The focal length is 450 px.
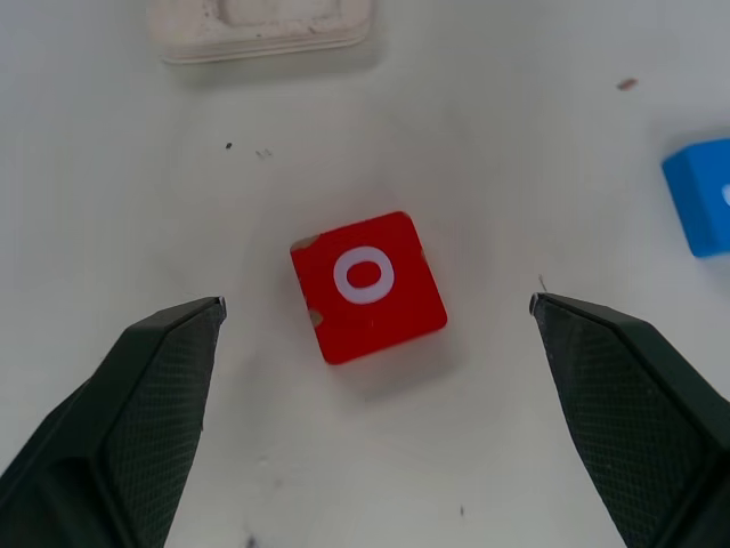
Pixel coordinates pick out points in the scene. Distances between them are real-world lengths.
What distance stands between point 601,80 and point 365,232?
4.29 inches

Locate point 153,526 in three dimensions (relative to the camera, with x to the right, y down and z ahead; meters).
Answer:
(-0.033, 0.040, 0.071)

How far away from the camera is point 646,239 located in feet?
0.475

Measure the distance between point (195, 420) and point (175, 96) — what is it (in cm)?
10.8

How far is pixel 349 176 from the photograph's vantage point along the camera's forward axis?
14.4 cm

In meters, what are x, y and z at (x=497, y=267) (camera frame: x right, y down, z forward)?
(0.042, -0.002, 0.137)

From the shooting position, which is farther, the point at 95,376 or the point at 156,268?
the point at 156,268

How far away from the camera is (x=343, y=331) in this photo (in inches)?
4.50

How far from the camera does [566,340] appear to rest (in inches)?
3.55

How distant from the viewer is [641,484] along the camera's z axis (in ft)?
0.219

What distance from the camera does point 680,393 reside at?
6.1 centimetres

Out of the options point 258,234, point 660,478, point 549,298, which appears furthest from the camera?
point 258,234

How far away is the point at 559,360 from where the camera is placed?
0.092m

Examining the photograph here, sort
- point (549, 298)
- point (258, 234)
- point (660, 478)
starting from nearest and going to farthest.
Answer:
point (660, 478) < point (549, 298) < point (258, 234)

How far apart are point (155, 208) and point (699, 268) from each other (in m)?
0.174

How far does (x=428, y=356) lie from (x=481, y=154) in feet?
0.228

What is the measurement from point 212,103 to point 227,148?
0.055 ft

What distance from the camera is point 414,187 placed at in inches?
5.67

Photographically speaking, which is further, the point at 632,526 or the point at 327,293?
the point at 327,293

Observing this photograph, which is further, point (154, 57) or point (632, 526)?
point (154, 57)

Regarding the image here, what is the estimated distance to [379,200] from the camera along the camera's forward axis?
14.2cm

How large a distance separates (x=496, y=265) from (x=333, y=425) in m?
0.067

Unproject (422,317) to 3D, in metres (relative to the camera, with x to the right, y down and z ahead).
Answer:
(0.016, 0.011, 0.116)
